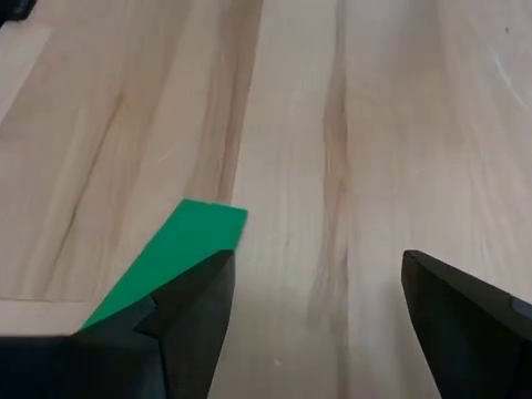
I need the approach-axis distance from the fingertips to the green block. Answer in mm. Roughly is fine.
31 mm

For this frame, decide whether the end effector is aligned with the green block to within 23 mm. Answer yes or no.
no

